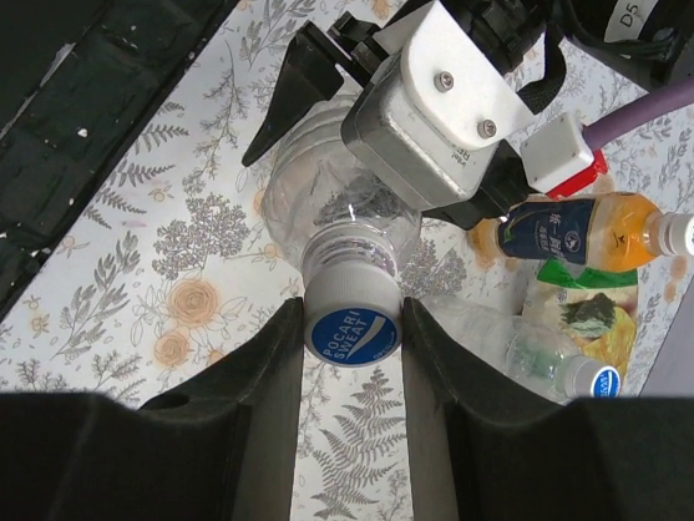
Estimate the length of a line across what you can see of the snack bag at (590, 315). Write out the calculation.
Actual span ~ 12.7 cm
Edges: (526, 300), (637, 327)
Apparent span = sqrt((637 - 526)**2 + (327 - 300)**2) = 114 px
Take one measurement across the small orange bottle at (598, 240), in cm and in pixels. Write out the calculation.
Actual span ~ 5.9 cm
Edges: (596, 268), (603, 195)
Apparent span = sqrt((603 - 596)**2 + (268 - 195)**2) = 73 px
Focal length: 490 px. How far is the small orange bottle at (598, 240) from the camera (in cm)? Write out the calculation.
Distance from the camera = focal length * actual span / apparent span = 490 * 5.9 / 73 = 39.6 cm
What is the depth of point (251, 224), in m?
0.423
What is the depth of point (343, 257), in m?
0.144
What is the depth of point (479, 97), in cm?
14.7
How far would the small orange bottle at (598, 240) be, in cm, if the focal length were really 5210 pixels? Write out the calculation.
Distance from the camera = focal length * actual span / apparent span = 5210 * 5.9 / 73 = 421.1 cm
